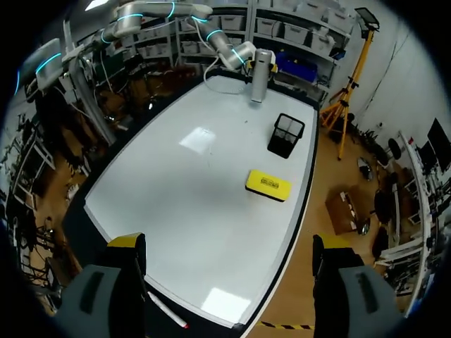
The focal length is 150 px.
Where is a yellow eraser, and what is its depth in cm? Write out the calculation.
Position in the image: (261, 183)
Edge pixels: (248, 178), (289, 193)
Size in pixels = √((289 - 248)² + (193 - 178)²) = 44 px
Physical size ≈ 10.7 cm
Distance from the camera = focal length · physical size / size in pixels = 150 · 10.7 / 44 = 36.5 cm
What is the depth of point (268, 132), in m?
0.481
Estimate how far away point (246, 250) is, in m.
0.292
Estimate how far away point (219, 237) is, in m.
0.306
